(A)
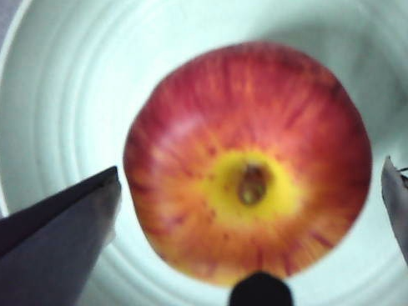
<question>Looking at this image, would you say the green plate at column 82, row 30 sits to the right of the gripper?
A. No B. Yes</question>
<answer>A</answer>
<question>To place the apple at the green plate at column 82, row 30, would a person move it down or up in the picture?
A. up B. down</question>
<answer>A</answer>
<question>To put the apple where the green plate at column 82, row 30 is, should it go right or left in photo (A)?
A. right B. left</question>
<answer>B</answer>
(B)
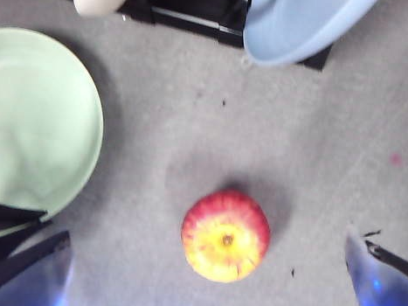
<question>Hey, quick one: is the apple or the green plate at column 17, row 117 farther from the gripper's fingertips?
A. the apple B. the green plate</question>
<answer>B</answer>
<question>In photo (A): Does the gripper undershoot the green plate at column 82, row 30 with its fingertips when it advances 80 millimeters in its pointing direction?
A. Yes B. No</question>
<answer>B</answer>
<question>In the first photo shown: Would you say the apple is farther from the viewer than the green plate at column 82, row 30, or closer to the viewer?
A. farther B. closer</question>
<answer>B</answer>
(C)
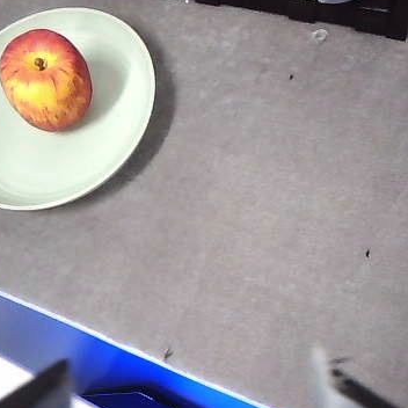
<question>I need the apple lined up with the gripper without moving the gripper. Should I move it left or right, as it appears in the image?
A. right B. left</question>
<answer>A</answer>
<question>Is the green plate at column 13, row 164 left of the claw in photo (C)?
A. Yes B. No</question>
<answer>A</answer>
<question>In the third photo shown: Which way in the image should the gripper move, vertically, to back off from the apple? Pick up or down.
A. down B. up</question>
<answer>A</answer>
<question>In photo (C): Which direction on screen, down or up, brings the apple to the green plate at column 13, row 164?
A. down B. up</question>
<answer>A</answer>
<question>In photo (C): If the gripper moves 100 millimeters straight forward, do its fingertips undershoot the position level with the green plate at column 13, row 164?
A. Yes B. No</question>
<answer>A</answer>
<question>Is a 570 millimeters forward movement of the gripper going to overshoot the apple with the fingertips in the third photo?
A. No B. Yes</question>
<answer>B</answer>
